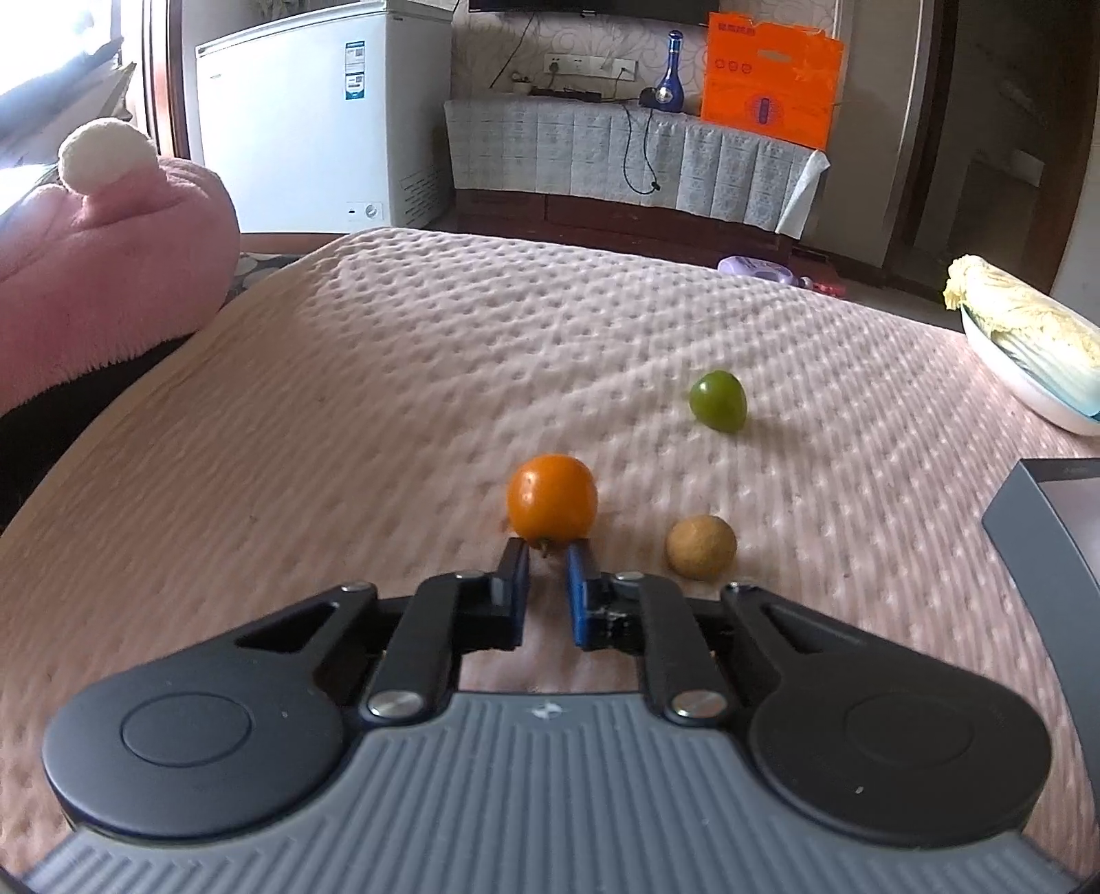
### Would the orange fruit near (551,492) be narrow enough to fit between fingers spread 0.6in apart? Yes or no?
no

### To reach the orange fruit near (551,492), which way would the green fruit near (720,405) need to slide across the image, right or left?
left

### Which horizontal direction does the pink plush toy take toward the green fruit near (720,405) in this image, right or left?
right

